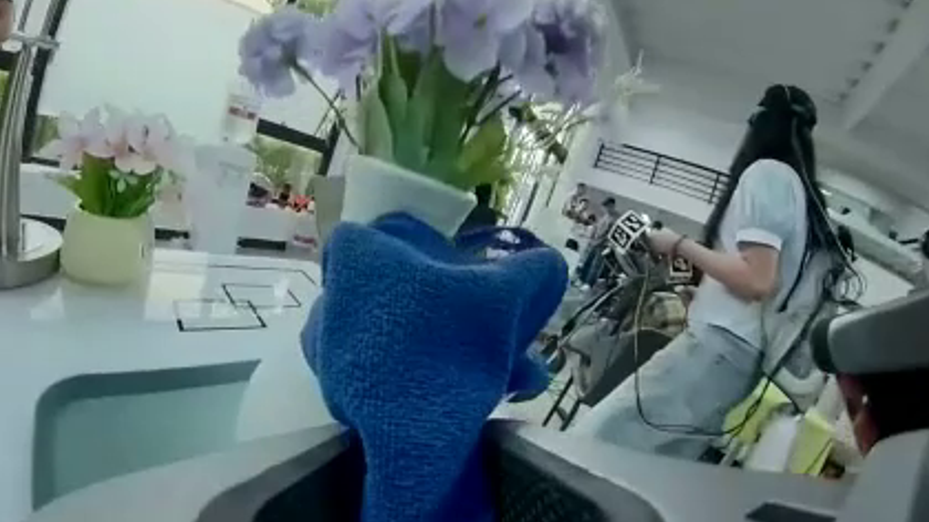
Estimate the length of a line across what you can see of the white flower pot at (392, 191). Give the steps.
Physical size ≈ 5.2 cm
Edges: (345, 186), (474, 206)
Size in pixels = √((474 − 345)² + (206 − 186)²) = 131 px
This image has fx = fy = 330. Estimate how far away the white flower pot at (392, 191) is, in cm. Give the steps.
Distance = focal length × physical size ÷ size in pixels = 330 × 5.2 ÷ 131 = 13.1 cm
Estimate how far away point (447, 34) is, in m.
0.103
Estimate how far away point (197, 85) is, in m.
2.212
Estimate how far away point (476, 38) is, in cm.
10.1
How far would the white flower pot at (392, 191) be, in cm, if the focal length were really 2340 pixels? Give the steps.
Distance = focal length × physical size ÷ size in pixels = 2340 × 5.2 ÷ 131 = 92.9 cm
